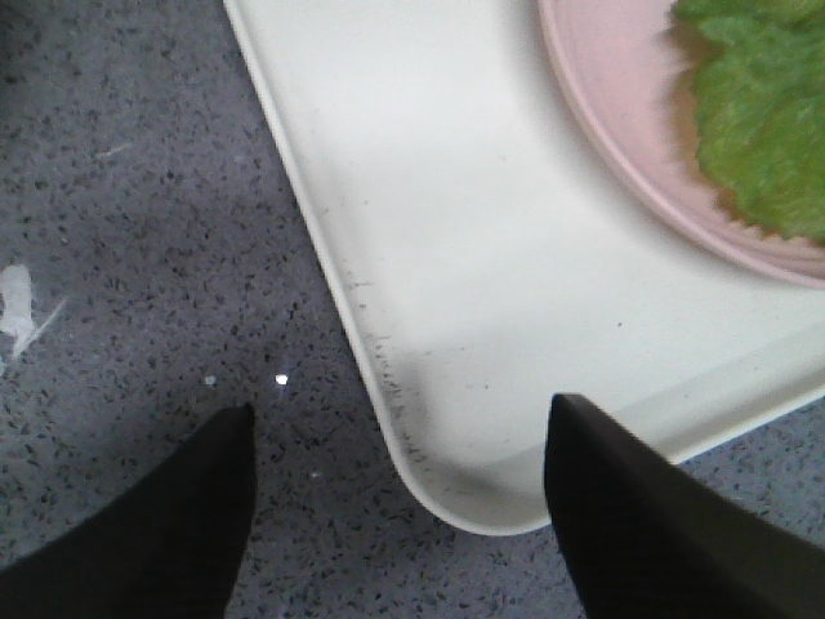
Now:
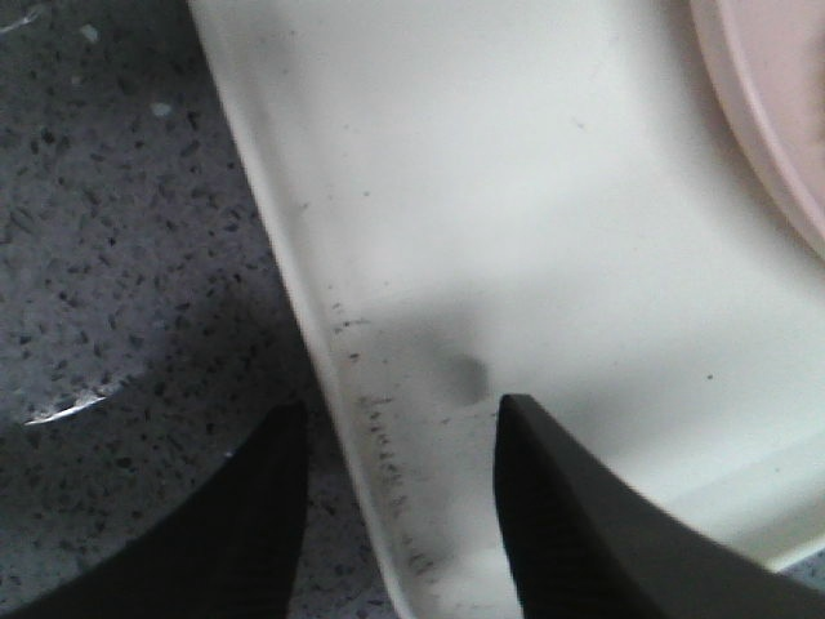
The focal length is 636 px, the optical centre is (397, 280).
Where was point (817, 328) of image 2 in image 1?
[696, 289]
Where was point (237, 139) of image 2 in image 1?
[286, 168]
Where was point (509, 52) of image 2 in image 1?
[454, 114]
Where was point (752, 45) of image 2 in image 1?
[610, 102]
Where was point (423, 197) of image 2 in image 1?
[405, 203]
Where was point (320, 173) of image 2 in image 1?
[337, 189]
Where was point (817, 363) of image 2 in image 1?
[701, 315]
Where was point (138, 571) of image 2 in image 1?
on the gripper
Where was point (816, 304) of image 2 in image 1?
[690, 272]
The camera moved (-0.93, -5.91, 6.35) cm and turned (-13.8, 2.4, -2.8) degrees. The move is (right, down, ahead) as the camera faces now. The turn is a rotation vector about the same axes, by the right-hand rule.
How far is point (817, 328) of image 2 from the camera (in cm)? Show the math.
Match in image 1: (696, 289)
Lens distortion: small
With the camera's turn undone = (696, 289) rotated by (13.8, -2.4, 2.8) degrees = (673, 149)
Disparity in y = 149 - 328 = -179 px
Pixels from centre = 149 - 280 = -131 px
Depth = (focal length × move down - pixels from centre × move ahead) / disparity = (636 × (-5.91) - (-131) × 6.35) / (-179) = (-3758.76 - (-831.85)) / (-179) = -2926.91 / (-179) = 16.4 cm
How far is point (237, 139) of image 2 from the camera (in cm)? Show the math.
Match in image 1: (286, 168)
Lens distortion: small
With the camera's turn undone = (286, 168) rotated by (13.8, -2.4, 2.8) degrees = (259, -9)
Disparity in y = -9 - 139 = -148 px
Pixels from centre = -9 - 280 = -289 px
Depth = (focal length × move down - pixels from centre × move ahead) / disparity = (636 × (-5.91) - (-289) × 6.35) / (-148) = (-3758.76 - (-1835.15)) / (-148) = -1923.61 / (-148) = 13.0 cm
